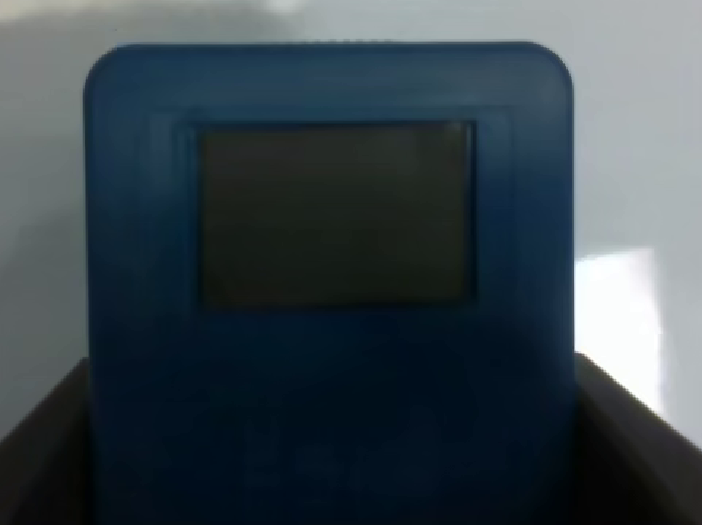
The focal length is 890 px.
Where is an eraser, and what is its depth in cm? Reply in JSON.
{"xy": [326, 203], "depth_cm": 10.5}
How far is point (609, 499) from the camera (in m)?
0.11
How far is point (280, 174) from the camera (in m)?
0.10
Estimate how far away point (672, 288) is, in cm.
18.0
